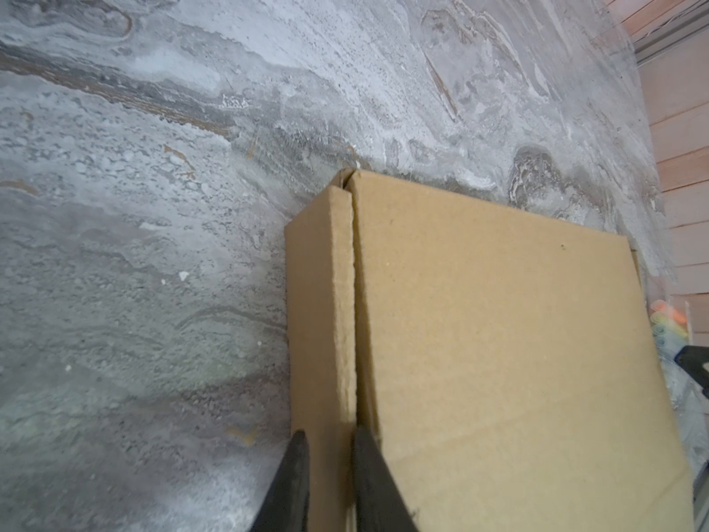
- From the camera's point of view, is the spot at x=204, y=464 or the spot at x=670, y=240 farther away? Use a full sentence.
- Looking at the spot at x=670, y=240 and the spot at x=204, y=464, the one further back is the spot at x=670, y=240.
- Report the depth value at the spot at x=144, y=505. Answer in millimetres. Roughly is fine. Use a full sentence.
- The spot at x=144, y=505 sits 98 mm from the camera.
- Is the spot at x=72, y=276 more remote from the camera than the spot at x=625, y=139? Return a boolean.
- False
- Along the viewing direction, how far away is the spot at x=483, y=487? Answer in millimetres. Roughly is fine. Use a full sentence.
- The estimated depth of the spot at x=483, y=487 from the camera is 113 mm.
